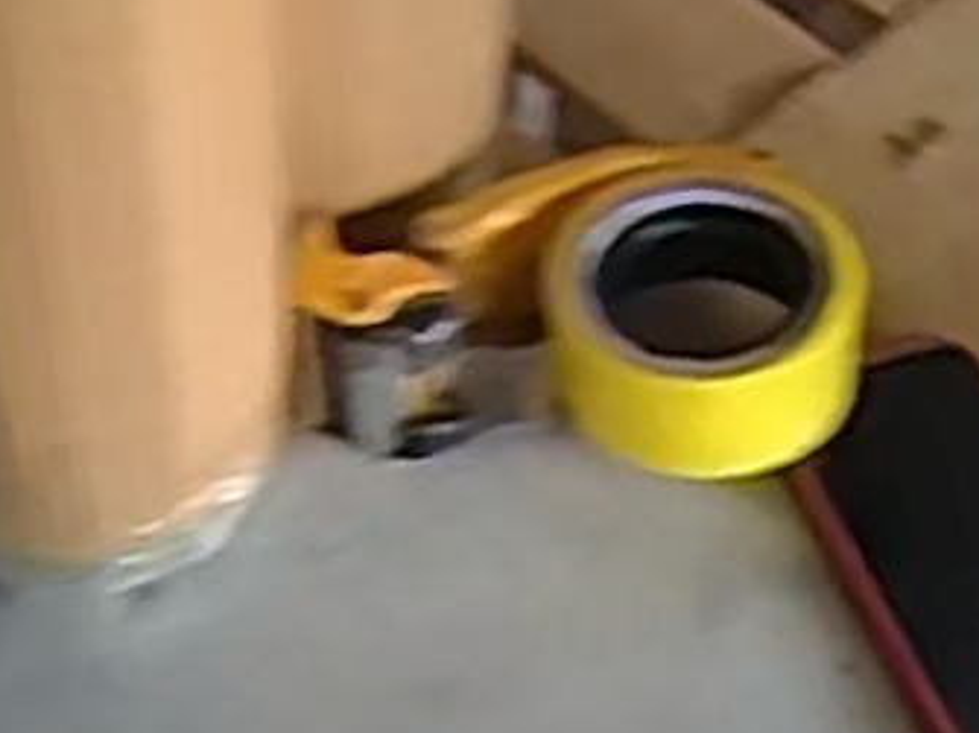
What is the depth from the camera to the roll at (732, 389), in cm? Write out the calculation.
Edges: (541, 314), (868, 314)
Real size parallel to the image plane ≈ 10.6 cm
Size in pixels = 868 − 541 = 327 px
Focal length ≈ 2070 px
Distance = focal length × real size ÷ size in pixels = 2070 × 10.6 ÷ 327 = 67.1 cm
